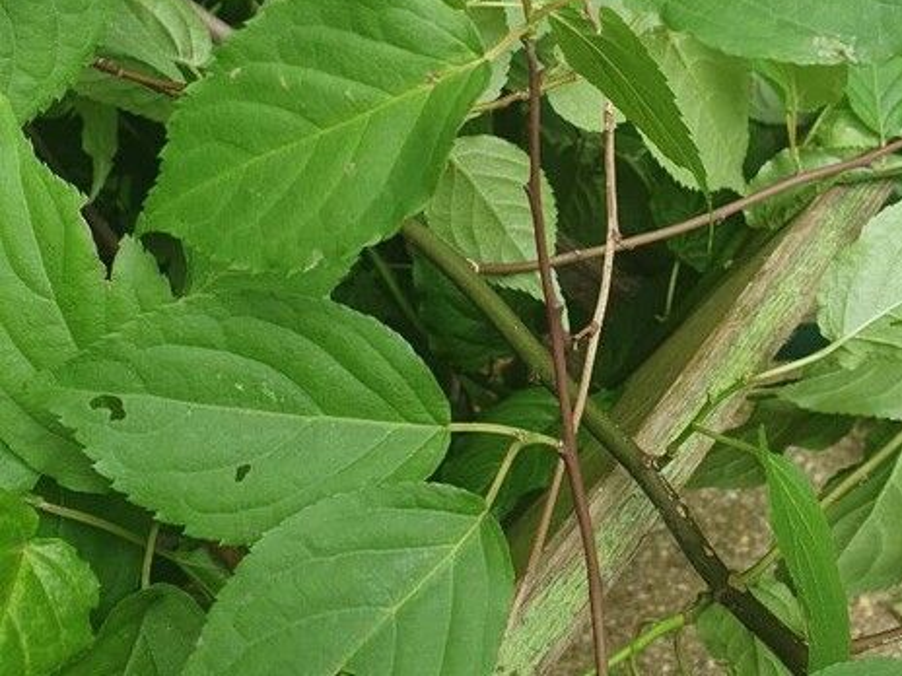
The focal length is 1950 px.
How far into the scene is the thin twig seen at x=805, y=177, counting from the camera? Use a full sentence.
In this image, the depth of the thin twig seen at x=805, y=177 is roughly 21.1 inches.

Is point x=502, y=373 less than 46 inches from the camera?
yes

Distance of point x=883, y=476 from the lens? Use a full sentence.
The camera sees point x=883, y=476 at a depth of 20.9 inches.

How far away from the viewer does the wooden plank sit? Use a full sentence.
The wooden plank is at a depth of 19.0 inches.

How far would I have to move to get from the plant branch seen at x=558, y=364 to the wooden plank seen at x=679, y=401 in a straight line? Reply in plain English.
Straight-line distance, the plant branch seen at x=558, y=364 to the wooden plank seen at x=679, y=401: 2.6 inches.

